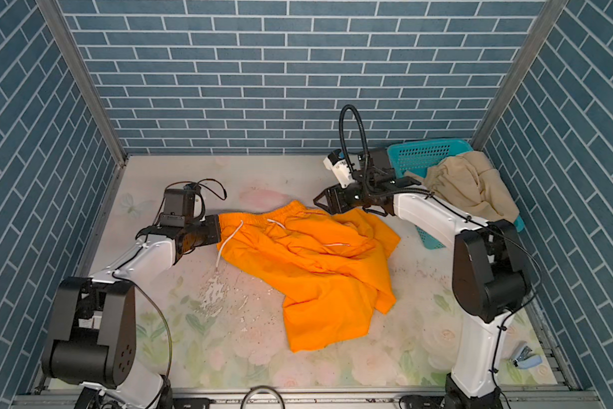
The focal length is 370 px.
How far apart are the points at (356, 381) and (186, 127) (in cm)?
88.2
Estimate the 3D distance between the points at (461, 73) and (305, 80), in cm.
44.5
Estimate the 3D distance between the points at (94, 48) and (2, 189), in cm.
45.8
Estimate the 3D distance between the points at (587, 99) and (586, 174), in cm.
16.3
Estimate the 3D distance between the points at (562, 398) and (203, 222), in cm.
87.0
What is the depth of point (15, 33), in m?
0.80
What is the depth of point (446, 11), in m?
0.92
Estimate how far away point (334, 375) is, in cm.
81.0
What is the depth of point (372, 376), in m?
0.81
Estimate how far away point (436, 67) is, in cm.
102.7
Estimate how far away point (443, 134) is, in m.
1.22
